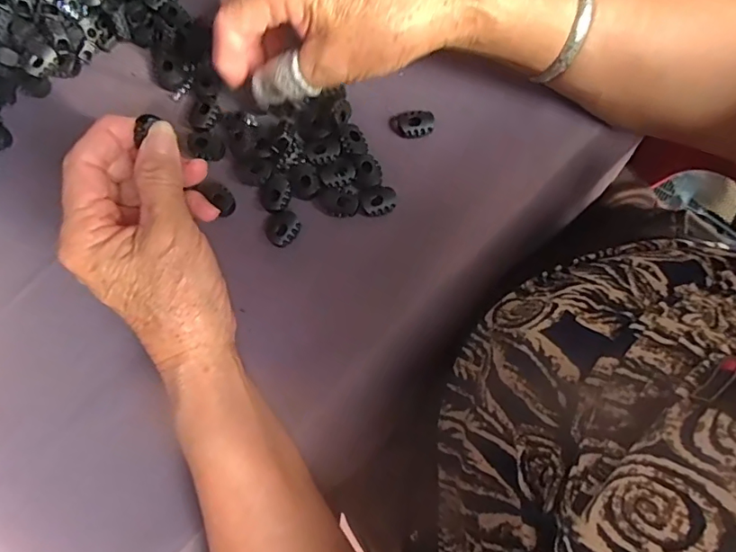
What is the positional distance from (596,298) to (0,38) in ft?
1.311

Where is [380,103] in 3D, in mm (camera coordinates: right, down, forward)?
(8, -111, 334)

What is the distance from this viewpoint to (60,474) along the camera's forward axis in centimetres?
30.1

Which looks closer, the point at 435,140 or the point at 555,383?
the point at 555,383

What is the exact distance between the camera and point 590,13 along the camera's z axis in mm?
270

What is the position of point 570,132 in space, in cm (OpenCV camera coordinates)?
(12.9, -9.1, 33.0)

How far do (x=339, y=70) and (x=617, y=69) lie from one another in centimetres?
15.1

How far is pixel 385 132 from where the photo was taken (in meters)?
0.330

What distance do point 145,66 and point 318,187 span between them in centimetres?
14.5

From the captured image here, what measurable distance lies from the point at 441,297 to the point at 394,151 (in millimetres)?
96

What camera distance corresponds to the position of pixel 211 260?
259mm

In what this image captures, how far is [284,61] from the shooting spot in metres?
0.288

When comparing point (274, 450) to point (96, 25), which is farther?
point (96, 25)

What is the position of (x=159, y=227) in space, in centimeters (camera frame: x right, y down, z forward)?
(-9.9, -2.3, 24.6)

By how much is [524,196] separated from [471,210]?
3.5 centimetres

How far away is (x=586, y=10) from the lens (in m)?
0.270

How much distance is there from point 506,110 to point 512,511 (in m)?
0.239

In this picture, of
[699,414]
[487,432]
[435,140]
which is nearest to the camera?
[699,414]

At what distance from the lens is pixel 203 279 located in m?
0.252

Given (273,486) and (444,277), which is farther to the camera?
(444,277)

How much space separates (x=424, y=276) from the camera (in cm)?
31.5

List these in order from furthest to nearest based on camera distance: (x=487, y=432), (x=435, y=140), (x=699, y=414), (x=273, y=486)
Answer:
(x=435, y=140), (x=487, y=432), (x=273, y=486), (x=699, y=414)

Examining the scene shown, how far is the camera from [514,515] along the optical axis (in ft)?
0.902
